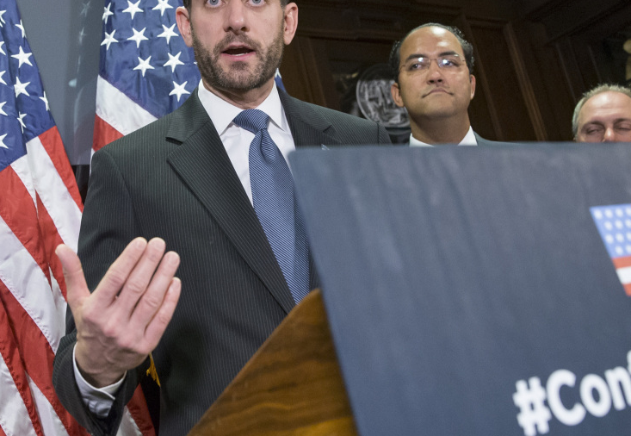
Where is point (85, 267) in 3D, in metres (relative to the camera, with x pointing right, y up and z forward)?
(-0.37, -0.08, 1.15)

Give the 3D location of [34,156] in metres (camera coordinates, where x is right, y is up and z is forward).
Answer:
(-0.94, 0.21, 2.39)

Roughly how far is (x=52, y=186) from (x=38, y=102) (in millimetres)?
332

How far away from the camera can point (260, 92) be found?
1386mm

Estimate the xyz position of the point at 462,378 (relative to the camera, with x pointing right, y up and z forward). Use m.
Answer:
(0.09, -0.10, 0.44)

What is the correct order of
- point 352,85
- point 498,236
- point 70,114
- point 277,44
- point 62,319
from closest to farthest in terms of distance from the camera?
point 498,236
point 277,44
point 62,319
point 70,114
point 352,85

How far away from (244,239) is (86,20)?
2.24m

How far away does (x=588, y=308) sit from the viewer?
0.49 meters

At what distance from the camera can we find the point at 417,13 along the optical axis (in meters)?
4.08

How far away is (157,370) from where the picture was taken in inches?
44.8

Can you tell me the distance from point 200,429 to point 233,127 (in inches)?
32.8

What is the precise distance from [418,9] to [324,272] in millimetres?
3883

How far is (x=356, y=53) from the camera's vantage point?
12.8 feet

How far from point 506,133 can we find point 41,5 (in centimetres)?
263

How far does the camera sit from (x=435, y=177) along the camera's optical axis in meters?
0.49

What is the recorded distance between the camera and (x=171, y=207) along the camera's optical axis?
1.16 m

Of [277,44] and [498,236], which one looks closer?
[498,236]

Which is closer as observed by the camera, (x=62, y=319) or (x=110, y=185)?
(x=110, y=185)

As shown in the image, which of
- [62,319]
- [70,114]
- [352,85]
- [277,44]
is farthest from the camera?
[352,85]

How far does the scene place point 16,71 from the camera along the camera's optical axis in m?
2.46

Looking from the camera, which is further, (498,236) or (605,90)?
(605,90)

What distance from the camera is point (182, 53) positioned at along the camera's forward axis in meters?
2.60

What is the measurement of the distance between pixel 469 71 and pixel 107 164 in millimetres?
1576
